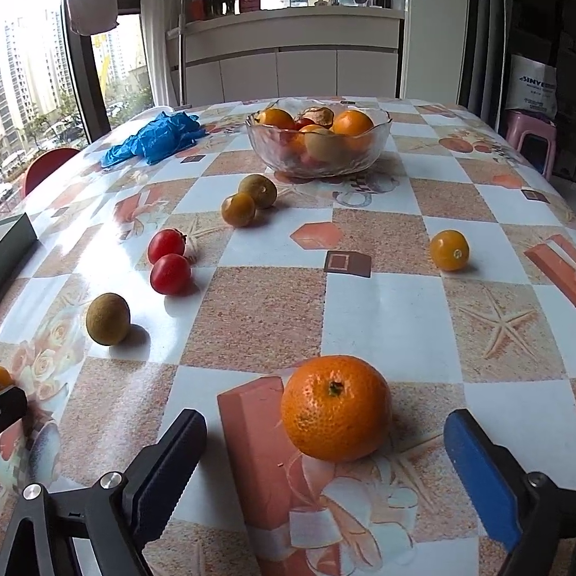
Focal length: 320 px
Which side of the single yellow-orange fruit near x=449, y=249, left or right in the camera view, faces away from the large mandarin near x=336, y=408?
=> right
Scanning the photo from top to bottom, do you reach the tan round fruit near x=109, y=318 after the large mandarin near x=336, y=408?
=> no
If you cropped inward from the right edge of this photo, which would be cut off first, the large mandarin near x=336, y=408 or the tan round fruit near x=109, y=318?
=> the large mandarin
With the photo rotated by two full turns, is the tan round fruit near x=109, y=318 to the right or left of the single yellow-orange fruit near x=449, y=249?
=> left
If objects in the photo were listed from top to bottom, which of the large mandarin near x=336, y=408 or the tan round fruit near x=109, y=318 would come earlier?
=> the tan round fruit
